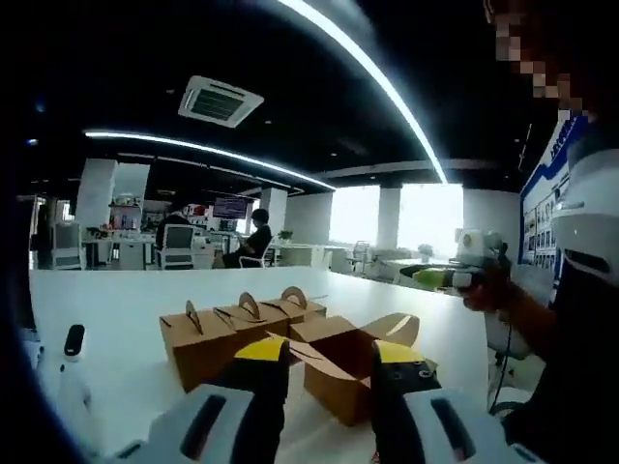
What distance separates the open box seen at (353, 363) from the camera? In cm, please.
28.9 centimeters.
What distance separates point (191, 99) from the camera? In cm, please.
144.9 centimeters.
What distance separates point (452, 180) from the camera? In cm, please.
388.6 centimeters.
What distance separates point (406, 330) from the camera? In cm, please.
28.3 centimeters.
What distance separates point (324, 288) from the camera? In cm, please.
86.6 centimeters.
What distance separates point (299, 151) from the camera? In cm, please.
359.8 centimeters.
